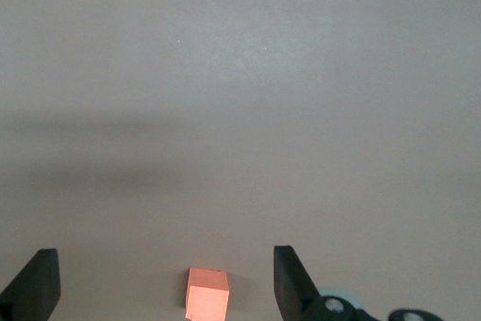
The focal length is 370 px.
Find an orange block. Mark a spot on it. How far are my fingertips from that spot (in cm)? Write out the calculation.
Where the fingertips would meet: pixel (167, 251), depth ~ 16.4 cm
Orange block: pixel (207, 295), depth ~ 56.4 cm
Ahead = object depth - fingertip depth = 56.4 - 16.4 = 40.0 cm
Right of the fingertips ~ 3.4 cm
Down from the fingertips ~ 21.5 cm
Straight-line distance = sqrt(ahead**2 + right**2 + down**2) = sqrt(40.0**2 + 3.4**2 + 21.5**2) = 45.5 cm
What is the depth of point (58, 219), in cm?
60.2
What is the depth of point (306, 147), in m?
0.59
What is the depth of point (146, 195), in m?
0.60
